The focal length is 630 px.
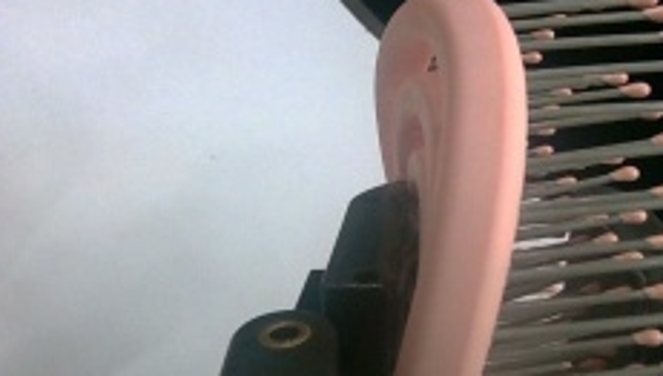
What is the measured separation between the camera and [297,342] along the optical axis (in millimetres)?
71

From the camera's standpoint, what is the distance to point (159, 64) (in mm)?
364

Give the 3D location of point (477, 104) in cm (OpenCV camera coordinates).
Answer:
(1.5, -0.8, 6.2)

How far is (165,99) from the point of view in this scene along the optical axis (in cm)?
35.0

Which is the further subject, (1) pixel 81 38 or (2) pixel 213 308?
(1) pixel 81 38

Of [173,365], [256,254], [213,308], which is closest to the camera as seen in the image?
[173,365]

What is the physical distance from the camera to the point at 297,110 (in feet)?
1.277

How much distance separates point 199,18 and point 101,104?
100mm

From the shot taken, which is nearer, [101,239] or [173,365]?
[173,365]

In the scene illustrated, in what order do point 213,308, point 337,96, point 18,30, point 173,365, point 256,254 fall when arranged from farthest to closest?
point 337,96, point 18,30, point 256,254, point 213,308, point 173,365

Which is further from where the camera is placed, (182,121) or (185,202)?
(182,121)

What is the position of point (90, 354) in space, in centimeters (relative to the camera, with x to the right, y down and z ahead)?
(-9.1, 6.4, 25.3)

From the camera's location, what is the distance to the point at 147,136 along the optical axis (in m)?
0.330

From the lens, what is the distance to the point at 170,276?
0.287 m

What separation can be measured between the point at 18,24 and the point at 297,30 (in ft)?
0.543

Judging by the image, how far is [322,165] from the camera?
370mm

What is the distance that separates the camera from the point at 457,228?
59 millimetres

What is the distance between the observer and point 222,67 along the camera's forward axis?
385 mm

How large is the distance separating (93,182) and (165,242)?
4.2 cm

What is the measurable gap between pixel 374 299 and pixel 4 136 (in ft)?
0.880

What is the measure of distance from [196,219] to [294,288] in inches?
2.23

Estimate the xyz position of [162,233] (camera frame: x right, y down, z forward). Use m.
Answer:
(-0.075, 0.021, 0.299)
